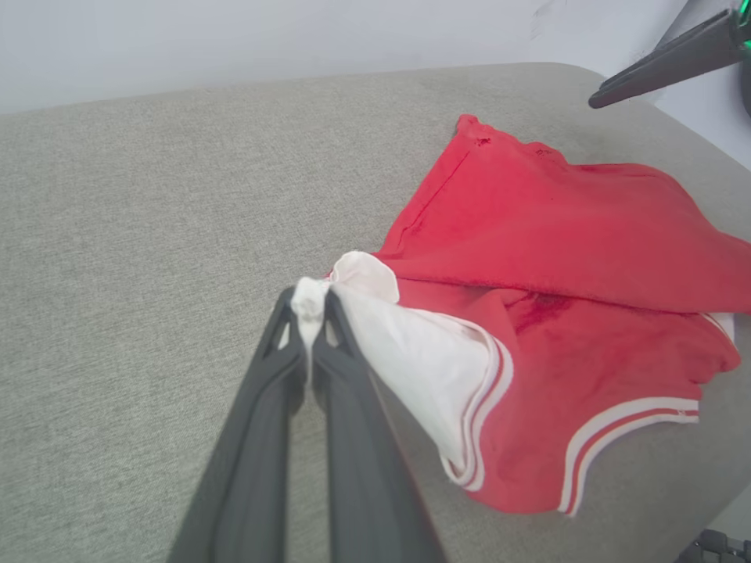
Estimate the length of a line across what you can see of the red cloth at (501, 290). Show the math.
Physical size ≈ 23.4 cm
Opposite edges: (396, 220), (695, 419)
Size in the image = √((695 − 396)² + (419 − 220)²) = 359 px
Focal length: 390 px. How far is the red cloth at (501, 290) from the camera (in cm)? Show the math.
Distance from the camera = focal length × physical size ÷ size in the image = 390 × 23.4 ÷ 359 = 25.4 cm
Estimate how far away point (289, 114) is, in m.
0.375
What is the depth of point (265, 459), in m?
0.060
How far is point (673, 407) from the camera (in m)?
0.237
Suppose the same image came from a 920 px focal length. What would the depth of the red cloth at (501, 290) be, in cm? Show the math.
Distance from the camera = focal length × physical size ÷ size in the image = 920 × 23.4 ÷ 359 = 60.0 cm
